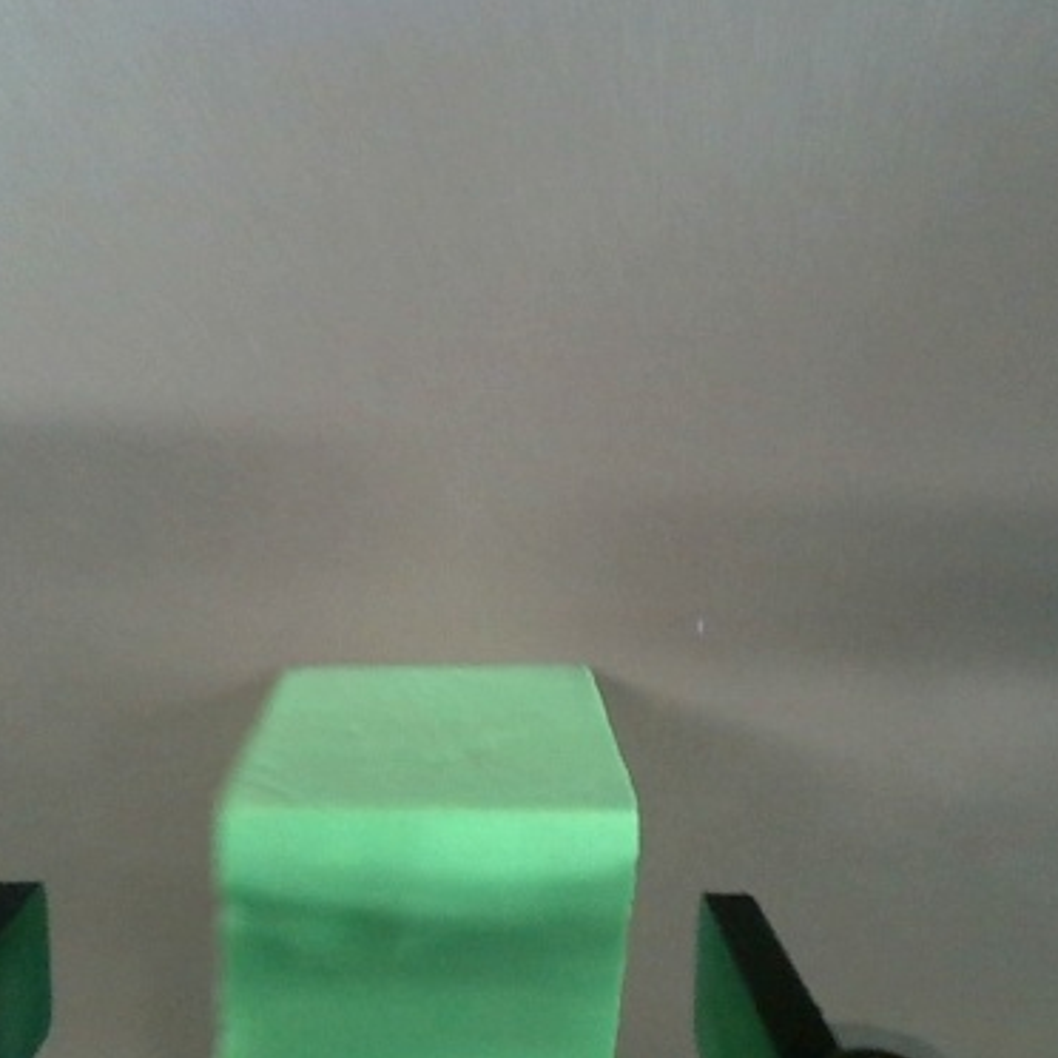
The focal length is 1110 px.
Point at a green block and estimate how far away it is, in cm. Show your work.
Position in the image: (425, 846)
Opposite edges: (220, 915), (627, 915)
Size in pixels = 627 − 220 = 407 px
Physical size ≈ 5.5 cm
Distance from the camera = focal length × physical size / size in pixels = 1110 × 5.5 / 407 = 15.0 cm
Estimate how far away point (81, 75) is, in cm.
18.5
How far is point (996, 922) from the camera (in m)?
0.218
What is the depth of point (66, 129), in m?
0.187
